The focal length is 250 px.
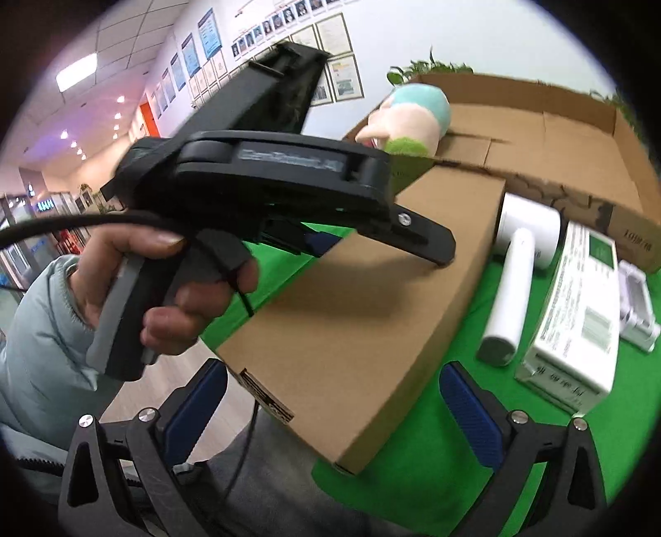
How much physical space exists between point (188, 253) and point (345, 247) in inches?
3.68

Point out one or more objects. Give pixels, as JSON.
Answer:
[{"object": "barcode", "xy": [597, 329]}]

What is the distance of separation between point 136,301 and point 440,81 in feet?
1.934

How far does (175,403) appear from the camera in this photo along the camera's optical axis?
71 millimetres

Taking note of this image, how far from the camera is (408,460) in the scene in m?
0.104

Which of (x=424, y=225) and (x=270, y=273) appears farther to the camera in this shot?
(x=270, y=273)

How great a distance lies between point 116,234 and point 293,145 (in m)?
0.094

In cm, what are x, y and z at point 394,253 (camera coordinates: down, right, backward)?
(-1.8, 3.6, -14.4)

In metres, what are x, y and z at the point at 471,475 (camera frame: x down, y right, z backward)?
(0.096, 0.070, -0.086)

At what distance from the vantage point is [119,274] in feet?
0.318

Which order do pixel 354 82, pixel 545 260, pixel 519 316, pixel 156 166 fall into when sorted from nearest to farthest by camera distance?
pixel 156 166, pixel 519 316, pixel 545 260, pixel 354 82

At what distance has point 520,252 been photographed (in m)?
0.135

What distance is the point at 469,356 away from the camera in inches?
5.15

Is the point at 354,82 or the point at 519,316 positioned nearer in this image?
the point at 519,316

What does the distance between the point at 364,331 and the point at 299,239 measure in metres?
0.105

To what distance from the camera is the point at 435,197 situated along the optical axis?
7.16 inches

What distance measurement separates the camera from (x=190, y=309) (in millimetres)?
105

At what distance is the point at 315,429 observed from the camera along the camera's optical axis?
0.282ft
